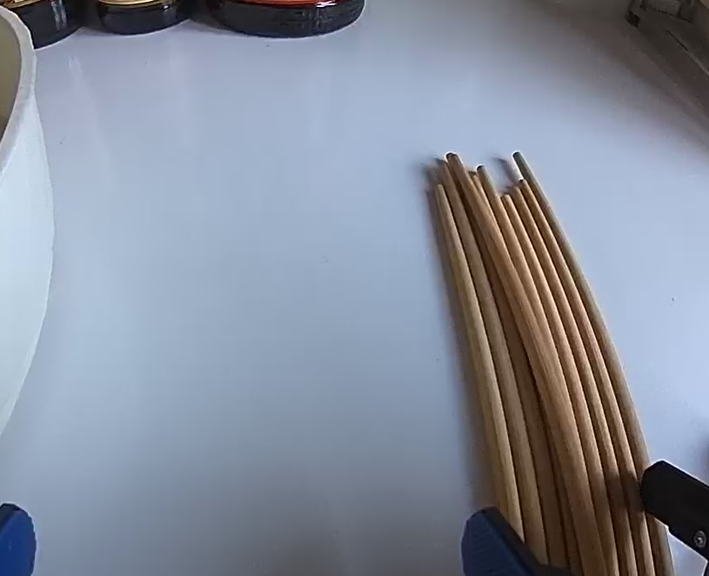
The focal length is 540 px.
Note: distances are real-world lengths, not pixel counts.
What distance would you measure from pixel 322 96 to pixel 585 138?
5.89 inches

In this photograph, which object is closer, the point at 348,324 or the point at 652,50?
the point at 348,324

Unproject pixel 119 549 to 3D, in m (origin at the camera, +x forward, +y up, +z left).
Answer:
(0.130, -0.076, 0.066)

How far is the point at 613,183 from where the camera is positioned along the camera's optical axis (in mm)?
261

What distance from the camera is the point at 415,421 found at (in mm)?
168

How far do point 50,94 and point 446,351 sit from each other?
0.24 metres

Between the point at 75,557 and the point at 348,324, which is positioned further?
the point at 348,324

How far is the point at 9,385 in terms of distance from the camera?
130mm

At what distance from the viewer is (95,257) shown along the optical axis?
0.615 ft

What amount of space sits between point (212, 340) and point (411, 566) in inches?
3.85

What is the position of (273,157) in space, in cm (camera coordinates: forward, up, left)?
(23.1, 5.9, 3.4)

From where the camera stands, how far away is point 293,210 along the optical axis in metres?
0.21

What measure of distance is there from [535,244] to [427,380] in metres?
0.08

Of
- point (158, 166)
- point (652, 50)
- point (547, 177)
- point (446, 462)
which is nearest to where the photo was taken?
point (446, 462)

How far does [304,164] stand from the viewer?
9.04 inches

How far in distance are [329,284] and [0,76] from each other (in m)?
0.17

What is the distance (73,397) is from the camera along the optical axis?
15.5 cm

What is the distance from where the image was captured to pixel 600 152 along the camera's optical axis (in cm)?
27.5

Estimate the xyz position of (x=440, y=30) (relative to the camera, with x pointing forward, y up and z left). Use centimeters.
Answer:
(32.7, 17.3, -6.4)

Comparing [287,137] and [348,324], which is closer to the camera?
[348,324]

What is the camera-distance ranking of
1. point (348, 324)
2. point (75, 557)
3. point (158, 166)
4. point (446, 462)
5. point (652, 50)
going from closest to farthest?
point (75, 557), point (446, 462), point (348, 324), point (158, 166), point (652, 50)

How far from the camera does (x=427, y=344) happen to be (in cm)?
18.6

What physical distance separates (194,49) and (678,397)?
303 millimetres
